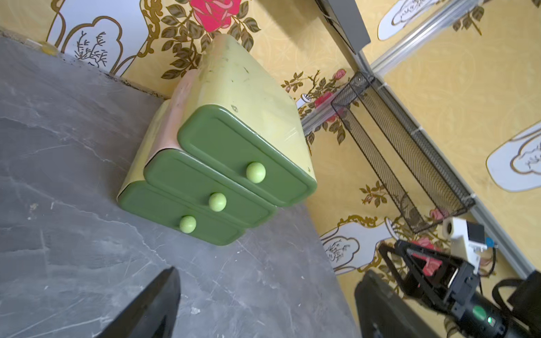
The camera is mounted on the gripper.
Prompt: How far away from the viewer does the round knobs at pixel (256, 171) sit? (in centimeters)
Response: 27.4 cm from the camera.

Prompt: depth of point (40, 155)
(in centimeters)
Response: Close to 28.4 cm.

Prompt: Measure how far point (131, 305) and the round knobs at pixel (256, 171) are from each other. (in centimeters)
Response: Around 20.5 cm.

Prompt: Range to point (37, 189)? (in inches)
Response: The camera is 10.5 in from point (37, 189).

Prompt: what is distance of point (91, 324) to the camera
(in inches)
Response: About 9.9 in.

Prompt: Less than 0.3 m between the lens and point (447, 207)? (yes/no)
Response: No.

